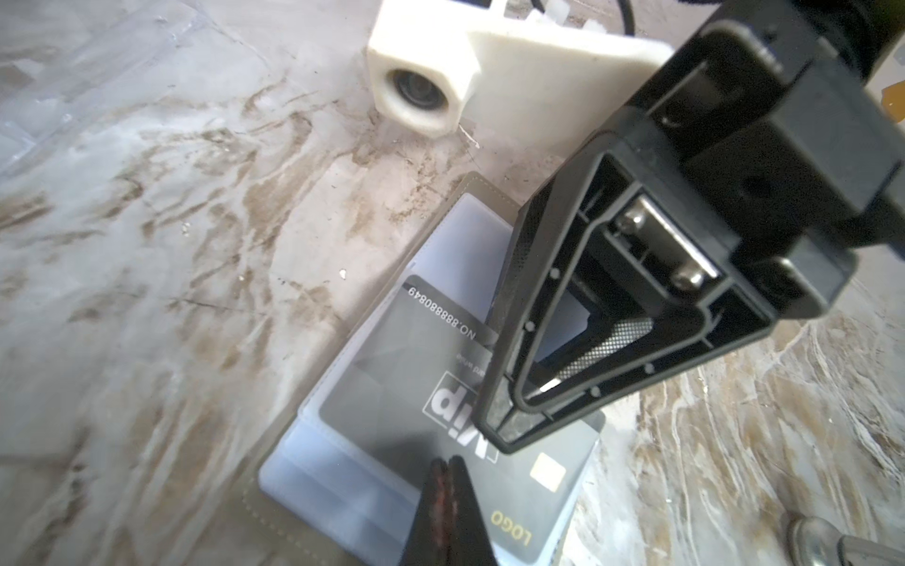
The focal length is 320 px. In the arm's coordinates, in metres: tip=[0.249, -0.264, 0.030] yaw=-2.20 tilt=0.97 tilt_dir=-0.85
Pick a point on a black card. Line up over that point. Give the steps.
Black card: at (392, 382)
Spot straight below the gripper: (430, 473)
Offset right in the picture: about -0.016 m
Offset up in the picture: about 0.027 m
Picture right, in the arm's axes = (cos(yaw), sin(yaw)) = (cos(-2.20), sin(-2.20)) = (-0.589, -0.808)
Picture up, in the arm's axes = (-sin(yaw), cos(yaw)) = (0.808, -0.589)
Move = offset right * picture right + offset up * picture up = -0.016 * (-0.589, -0.808) + 0.027 * (0.808, -0.589) = (0.031, -0.003) m
Target = tip + move = (0.249, -0.264) + (0.031, -0.003) = (0.280, -0.267) m
Length of the move = sqrt(0.031^2 + (-0.003)^2) = 0.031 m
Already lined up (within 0.02 m)? 0.031 >= 0.02, so no
